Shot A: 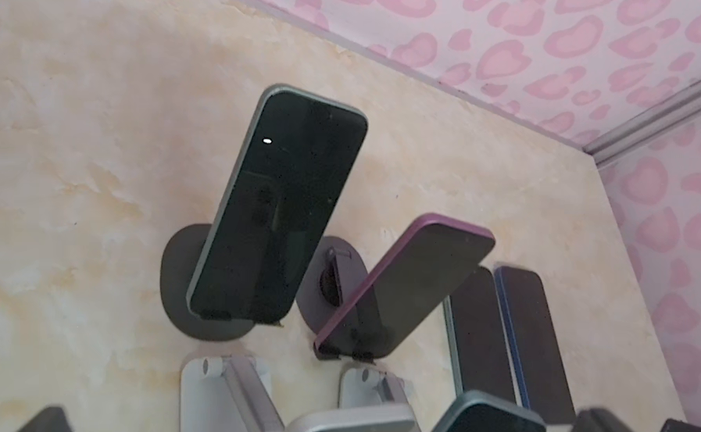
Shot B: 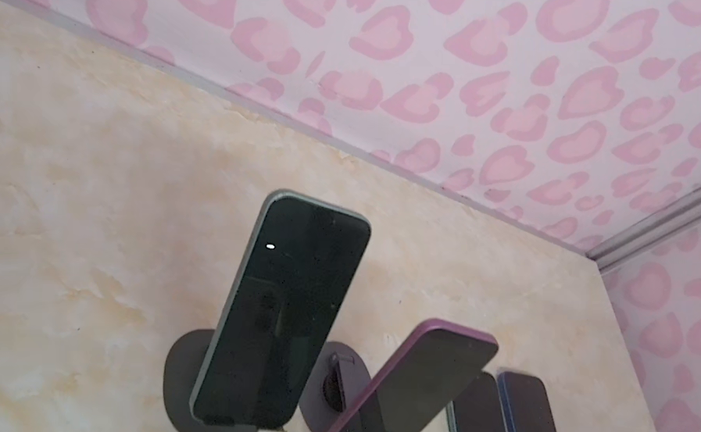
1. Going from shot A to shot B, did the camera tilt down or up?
Up
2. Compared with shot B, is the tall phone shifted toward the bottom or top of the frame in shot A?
Top
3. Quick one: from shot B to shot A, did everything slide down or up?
Up
